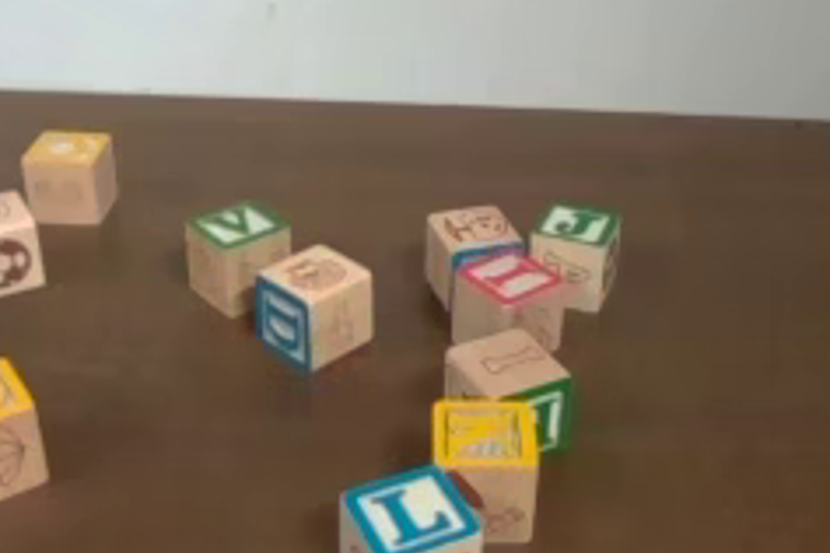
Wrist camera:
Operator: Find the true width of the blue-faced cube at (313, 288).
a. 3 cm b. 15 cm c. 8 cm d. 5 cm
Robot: d
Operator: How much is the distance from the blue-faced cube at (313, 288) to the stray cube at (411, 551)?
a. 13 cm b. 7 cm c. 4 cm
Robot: a
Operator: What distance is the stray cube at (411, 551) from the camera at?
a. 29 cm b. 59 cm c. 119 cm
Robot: a
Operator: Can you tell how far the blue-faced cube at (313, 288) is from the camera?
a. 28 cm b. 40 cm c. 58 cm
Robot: b
